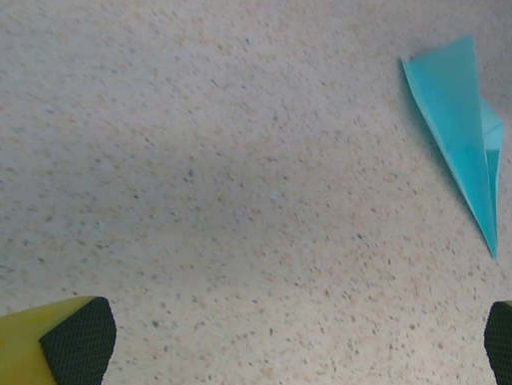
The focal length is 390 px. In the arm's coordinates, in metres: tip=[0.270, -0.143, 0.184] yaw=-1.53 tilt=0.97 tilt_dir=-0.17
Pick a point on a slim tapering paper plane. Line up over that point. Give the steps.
Slim tapering paper plane: at (467, 129)
Spot straight below the gripper: (221, 349)
Error right in the image ~ 0.195 m
Error up in the image ~ 0.179 m
Image right, in the arm's axes = (cos(yaw), sin(yaw)) = (cos(-1.53), sin(-1.53)) = (0.041, -0.999)
Image up, in the arm's axes = (-sin(yaw), cos(yaw)) = (0.999, 0.041)
Move = error right * image right + error up * image up = 0.195 * (0.041, -0.999) + 0.179 * (0.999, 0.041) = (0.187, -0.187) m
Goal = tip + move = (0.270, -0.143) + (0.187, -0.187) = (0.457, -0.330) m
Length of the move = sqrt(0.187**2 + (-0.187)**2) = 0.264 m
Lined up before the move (within 0.02 m)? 0.264 >= 0.02, so no
